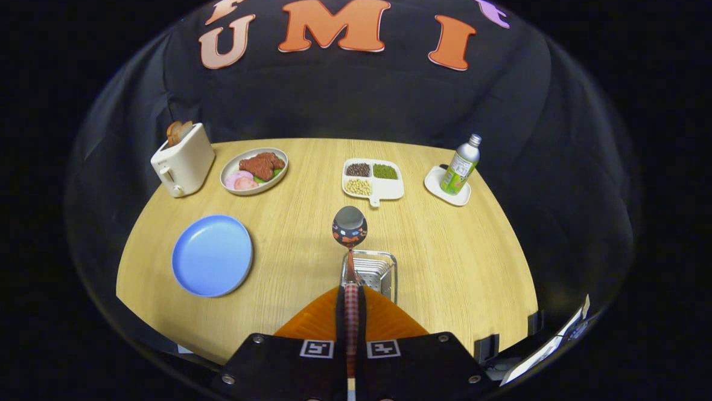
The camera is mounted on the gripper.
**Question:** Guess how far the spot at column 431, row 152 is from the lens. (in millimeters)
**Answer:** 685 mm

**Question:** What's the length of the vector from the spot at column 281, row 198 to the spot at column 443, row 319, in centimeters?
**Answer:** 46 cm

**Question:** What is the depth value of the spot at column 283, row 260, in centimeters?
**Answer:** 34 cm

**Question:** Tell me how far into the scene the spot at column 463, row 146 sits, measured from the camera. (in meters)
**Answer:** 0.42 m

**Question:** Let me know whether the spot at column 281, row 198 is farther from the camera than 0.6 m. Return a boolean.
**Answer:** false

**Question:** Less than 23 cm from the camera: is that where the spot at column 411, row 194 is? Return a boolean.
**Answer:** false

